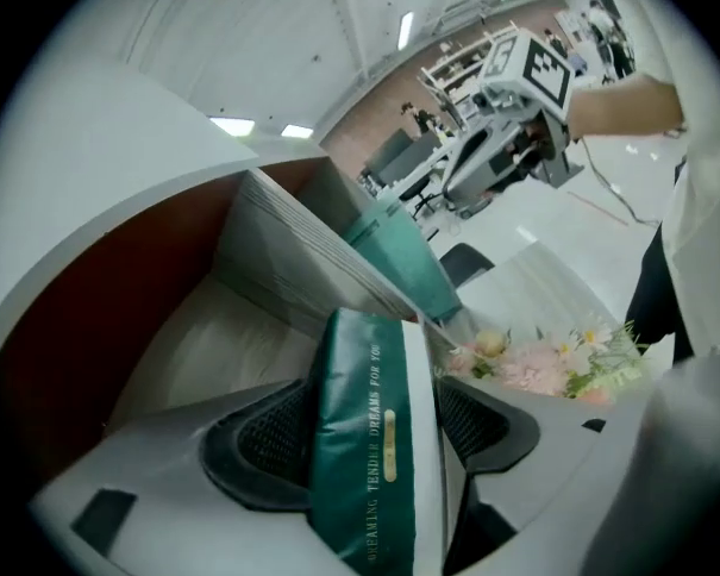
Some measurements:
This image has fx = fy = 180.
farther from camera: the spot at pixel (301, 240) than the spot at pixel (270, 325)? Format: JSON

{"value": false}

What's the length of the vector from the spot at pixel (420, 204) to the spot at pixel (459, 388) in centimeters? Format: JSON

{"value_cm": 335.2}

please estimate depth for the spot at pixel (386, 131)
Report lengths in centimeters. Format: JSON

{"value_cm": 387.9}

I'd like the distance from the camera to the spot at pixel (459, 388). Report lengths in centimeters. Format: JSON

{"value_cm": 7.3}

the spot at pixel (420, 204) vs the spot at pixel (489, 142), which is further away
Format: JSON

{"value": "spot at pixel (420, 204)"}

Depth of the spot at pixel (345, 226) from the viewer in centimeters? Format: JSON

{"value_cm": 40.4}

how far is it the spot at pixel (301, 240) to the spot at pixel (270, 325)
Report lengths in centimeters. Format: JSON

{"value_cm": 12.0}

